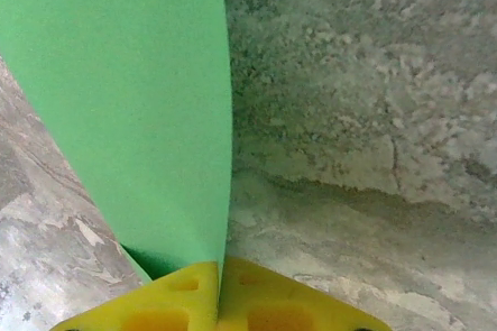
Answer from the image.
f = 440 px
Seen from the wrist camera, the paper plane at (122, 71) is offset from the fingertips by 0.8 inches to the left.
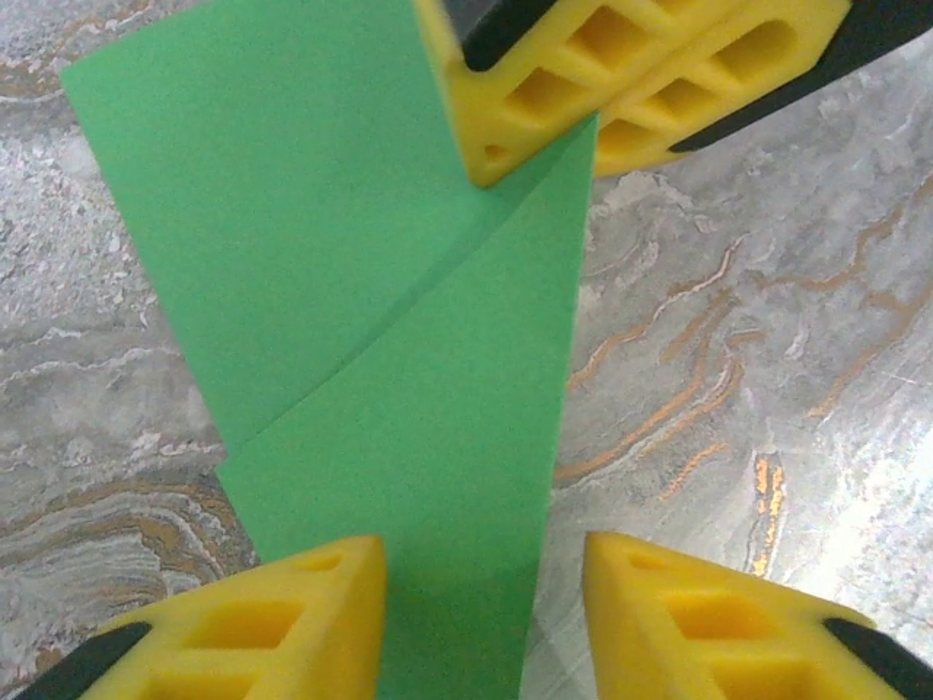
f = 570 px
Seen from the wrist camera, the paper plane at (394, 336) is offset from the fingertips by 0.7 inches to the left.
